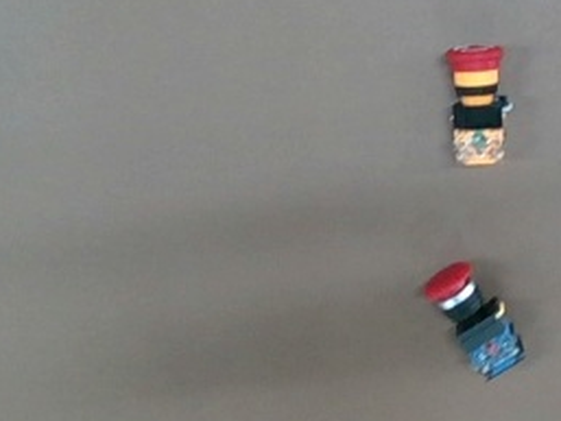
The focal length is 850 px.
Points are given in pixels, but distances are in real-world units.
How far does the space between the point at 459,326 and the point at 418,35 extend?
202mm

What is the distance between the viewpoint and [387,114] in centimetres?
58.2

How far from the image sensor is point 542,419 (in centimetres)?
60.2

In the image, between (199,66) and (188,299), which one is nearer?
(199,66)

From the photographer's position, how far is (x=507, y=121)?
563 millimetres

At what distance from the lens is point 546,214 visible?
1.870ft

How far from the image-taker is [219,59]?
60.2cm

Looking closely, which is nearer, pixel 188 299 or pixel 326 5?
pixel 326 5

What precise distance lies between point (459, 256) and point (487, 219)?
0.111ft

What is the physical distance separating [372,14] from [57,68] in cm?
22.7

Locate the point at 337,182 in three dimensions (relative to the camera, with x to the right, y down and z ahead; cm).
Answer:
(4.1, -2.0, 60.1)

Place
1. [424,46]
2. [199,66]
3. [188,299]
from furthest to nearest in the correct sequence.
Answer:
[188,299], [199,66], [424,46]

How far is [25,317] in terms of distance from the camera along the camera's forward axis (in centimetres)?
68.0

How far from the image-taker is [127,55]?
61.7 cm

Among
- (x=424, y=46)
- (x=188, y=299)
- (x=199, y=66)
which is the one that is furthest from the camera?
(x=188, y=299)

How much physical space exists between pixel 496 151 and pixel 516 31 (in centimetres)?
8.3

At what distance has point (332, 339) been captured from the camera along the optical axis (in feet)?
2.056

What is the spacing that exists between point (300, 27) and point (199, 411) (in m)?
0.298

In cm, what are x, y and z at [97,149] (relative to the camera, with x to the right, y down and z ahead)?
(-12.8, -4.4, 63.7)

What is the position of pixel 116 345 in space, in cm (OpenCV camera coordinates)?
(-11.9, 10.1, 66.8)

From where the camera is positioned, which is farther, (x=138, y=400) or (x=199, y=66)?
(x=138, y=400)

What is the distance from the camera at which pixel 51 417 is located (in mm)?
694

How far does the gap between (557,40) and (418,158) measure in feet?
0.410
